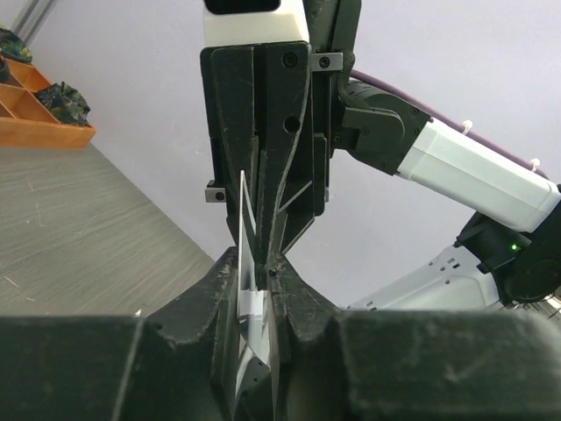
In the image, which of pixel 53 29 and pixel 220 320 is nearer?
pixel 220 320

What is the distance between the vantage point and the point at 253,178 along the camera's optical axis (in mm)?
182

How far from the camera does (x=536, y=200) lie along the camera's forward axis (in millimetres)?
370

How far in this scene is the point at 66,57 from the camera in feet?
2.336

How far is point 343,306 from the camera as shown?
76.6 centimetres

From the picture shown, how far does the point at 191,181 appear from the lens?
2.409ft

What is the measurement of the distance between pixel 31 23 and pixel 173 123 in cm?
33.5

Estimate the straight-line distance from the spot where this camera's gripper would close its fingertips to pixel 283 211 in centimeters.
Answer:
6.6

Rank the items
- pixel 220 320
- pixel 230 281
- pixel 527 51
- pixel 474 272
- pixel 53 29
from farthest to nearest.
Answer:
1. pixel 53 29
2. pixel 527 51
3. pixel 474 272
4. pixel 230 281
5. pixel 220 320

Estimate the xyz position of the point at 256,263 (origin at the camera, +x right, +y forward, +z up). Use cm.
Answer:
(-1.1, 16.9, -2.4)

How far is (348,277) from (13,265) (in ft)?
1.836

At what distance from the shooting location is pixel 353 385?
0.114ft

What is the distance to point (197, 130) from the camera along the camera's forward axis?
0.713 meters

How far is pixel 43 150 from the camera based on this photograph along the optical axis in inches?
23.12

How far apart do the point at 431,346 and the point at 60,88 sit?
0.735m

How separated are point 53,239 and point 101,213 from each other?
125 millimetres

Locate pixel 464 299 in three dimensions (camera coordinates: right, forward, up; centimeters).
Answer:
(19.7, 41.6, -9.6)

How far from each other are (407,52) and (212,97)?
0.543m

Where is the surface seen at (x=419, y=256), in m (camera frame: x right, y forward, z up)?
(0.259, 0.723, -0.086)

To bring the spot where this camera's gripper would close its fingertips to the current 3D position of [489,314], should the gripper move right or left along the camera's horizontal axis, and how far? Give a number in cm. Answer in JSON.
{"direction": "right", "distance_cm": 3.0}

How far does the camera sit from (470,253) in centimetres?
42.9

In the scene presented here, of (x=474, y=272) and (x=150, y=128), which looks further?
(x=150, y=128)

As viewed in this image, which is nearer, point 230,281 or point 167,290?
point 230,281

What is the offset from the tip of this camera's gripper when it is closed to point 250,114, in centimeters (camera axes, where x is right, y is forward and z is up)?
(-0.5, 3.9, 6.6)

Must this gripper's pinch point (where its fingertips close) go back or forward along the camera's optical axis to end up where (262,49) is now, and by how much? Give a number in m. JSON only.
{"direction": "forward", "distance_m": 0.038}

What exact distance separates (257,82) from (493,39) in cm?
59.9

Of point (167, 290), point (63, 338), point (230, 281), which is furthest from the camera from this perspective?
point (167, 290)
